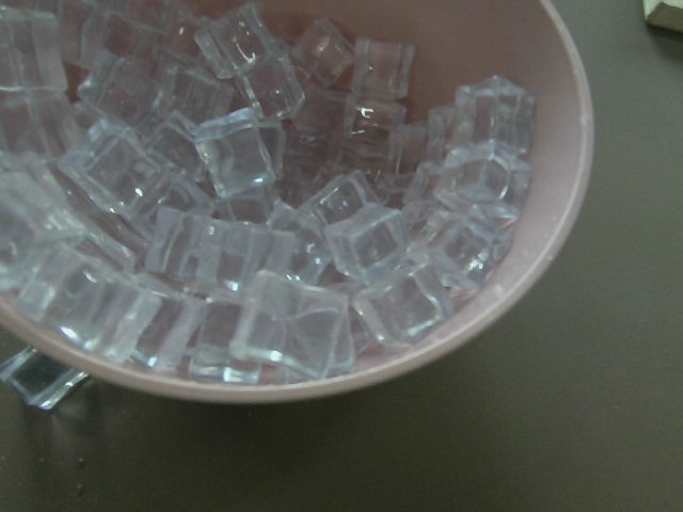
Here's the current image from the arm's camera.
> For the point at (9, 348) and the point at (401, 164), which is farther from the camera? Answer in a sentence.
Of the point at (9, 348) and the point at (401, 164), the one farther from the camera is the point at (401, 164).
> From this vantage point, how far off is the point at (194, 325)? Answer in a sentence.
The distance from the camera to the point at (194, 325) is 5.5 inches.
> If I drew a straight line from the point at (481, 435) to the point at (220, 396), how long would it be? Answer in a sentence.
From the point at (481, 435) to the point at (220, 396) it is 5.1 inches.
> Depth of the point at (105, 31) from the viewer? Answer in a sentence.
The point at (105, 31) lies at roughly 7.3 inches from the camera.
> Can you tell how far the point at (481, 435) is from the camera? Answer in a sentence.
The picture puts the point at (481, 435) at a depth of 8.0 inches.
